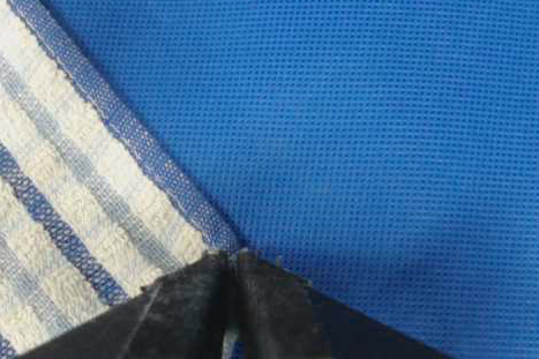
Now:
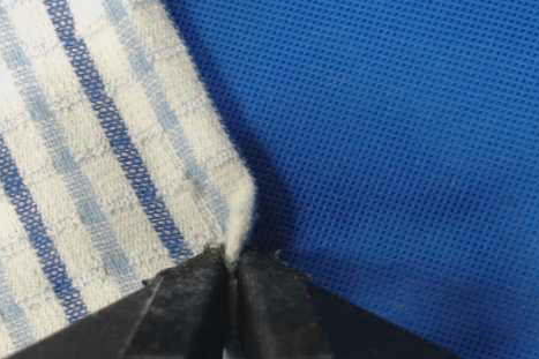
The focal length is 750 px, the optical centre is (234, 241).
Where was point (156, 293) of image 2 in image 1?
on the gripper
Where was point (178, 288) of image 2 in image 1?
on the gripper
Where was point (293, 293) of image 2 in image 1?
on the gripper
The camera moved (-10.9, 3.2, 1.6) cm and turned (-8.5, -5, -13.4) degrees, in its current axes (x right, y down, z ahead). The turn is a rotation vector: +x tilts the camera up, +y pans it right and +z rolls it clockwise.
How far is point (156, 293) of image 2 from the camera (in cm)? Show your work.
Match in image 1: it moves with the camera, so can't triangulate
Estimated depth ≈ 12.0 cm
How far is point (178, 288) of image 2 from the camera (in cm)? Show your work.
Match in image 1: it moves with the camera, so can't triangulate
Estimated depth ≈ 12.4 cm
